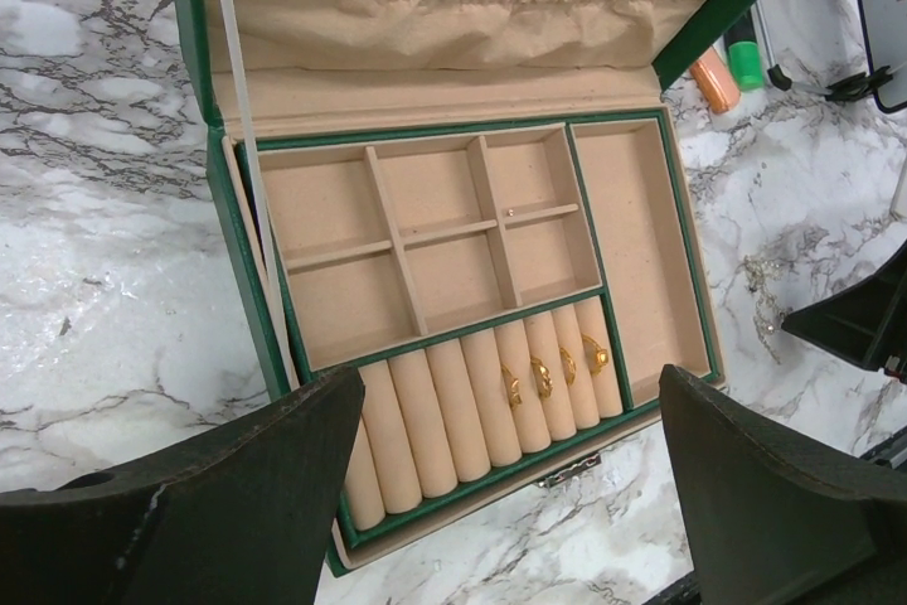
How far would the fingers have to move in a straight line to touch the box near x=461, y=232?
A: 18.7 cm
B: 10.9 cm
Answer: B
